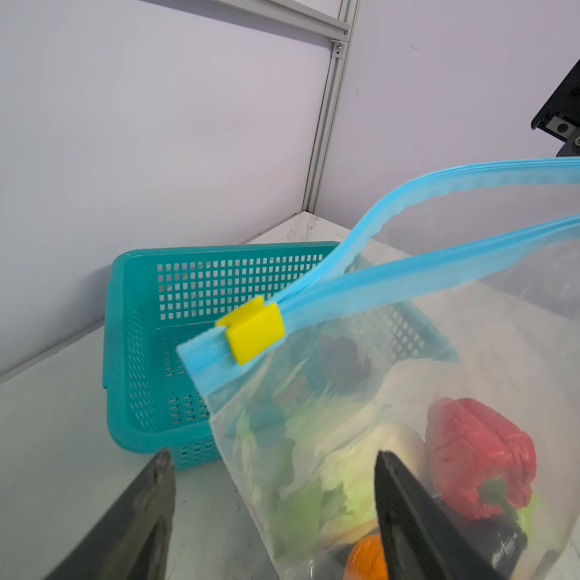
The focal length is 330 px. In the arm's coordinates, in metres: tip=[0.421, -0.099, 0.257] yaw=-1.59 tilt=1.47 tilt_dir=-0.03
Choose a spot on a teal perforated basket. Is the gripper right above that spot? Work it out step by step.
Teal perforated basket: pixel (173, 288)
Where the gripper would land: below the picture
Error right in the picture ≈ -0.122 m
Error up in the picture ≈ 0.323 m
Picture right, in the arm's axes = (cos(yaw), sin(yaw)) = (cos(-1.59), sin(-1.59)) = (-0.019, -1.000)
Picture up, in the arm's axes = (-sin(yaw), cos(yaw)) = (1.000, -0.019)
Move = error right × picture right + error up × picture up = -0.122 × (-0.019, -1.000) + 0.323 × (1.000, -0.019) = (0.325, 0.116) m
New position = tip + move = (0.421, -0.099) + (0.325, 0.116) = (0.746, 0.017) m
Distance to move = √(0.325² + 0.116²) = 0.345 m
Lined up (within 0.02 m)? 0.345 ≥ 0.02, so no
